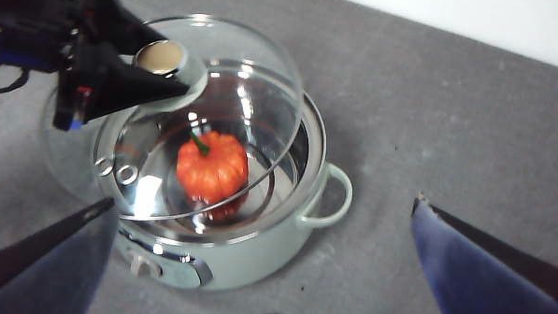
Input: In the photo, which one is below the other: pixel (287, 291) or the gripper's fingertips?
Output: pixel (287, 291)
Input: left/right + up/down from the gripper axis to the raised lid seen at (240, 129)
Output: 0.031 metres left / 0.121 metres down
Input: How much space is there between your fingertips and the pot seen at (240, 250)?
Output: ~0.263 metres
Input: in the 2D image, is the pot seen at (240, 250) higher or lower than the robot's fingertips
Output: lower
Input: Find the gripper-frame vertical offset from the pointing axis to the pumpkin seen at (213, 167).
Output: 0.130 metres down
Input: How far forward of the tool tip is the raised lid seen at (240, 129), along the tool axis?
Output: ~0.378 metres
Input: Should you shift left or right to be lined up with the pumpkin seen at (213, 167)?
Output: left
